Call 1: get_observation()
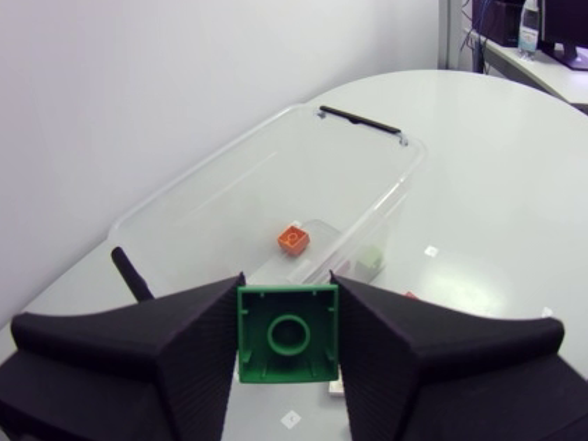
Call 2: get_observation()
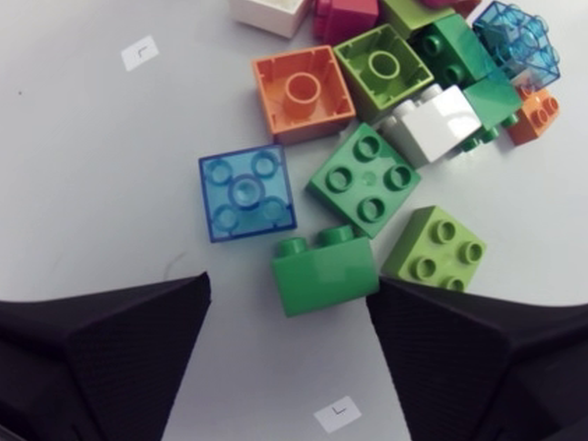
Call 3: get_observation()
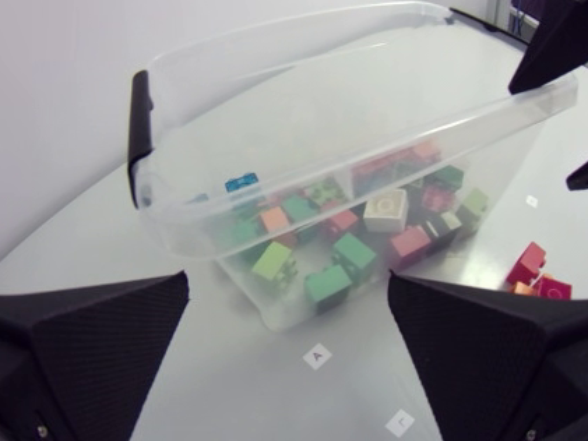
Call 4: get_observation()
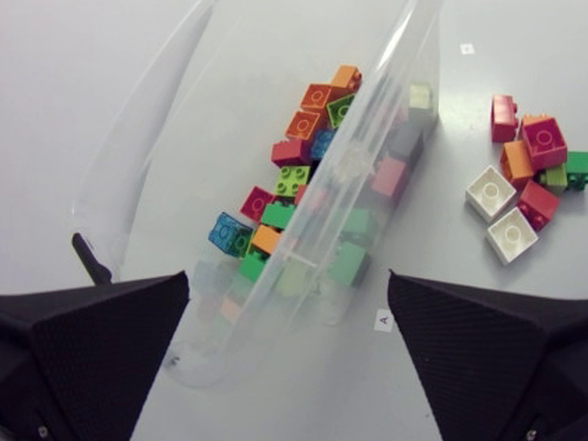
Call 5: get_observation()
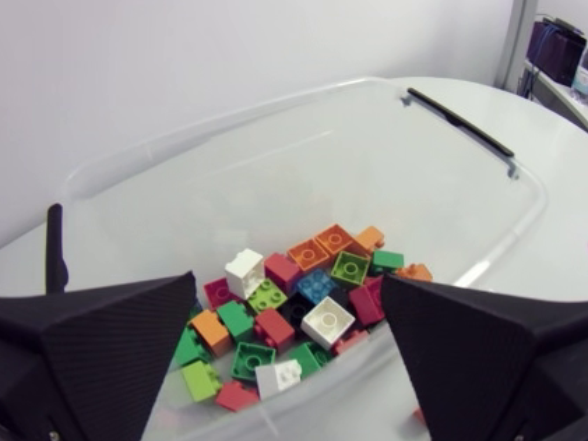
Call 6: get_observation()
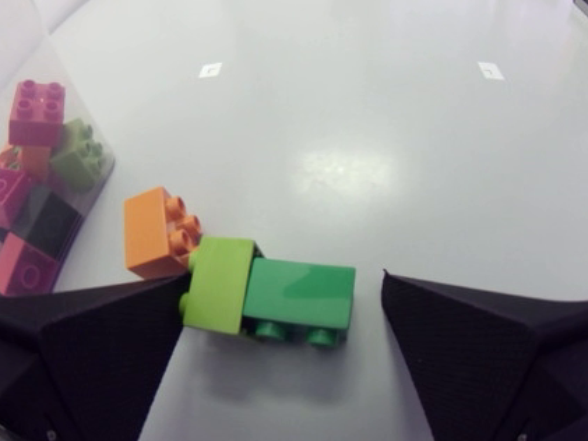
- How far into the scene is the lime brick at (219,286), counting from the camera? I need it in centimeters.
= 9.1
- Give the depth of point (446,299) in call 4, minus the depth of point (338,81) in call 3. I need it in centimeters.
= -18.1
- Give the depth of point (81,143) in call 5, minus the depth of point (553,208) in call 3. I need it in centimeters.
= 8.8
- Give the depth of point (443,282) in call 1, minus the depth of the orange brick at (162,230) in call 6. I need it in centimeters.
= 26.4
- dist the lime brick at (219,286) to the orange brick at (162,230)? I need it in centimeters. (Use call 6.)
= 3.5
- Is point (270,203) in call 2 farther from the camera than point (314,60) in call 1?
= no
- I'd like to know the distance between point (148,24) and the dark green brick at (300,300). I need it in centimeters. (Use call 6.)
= 34.3
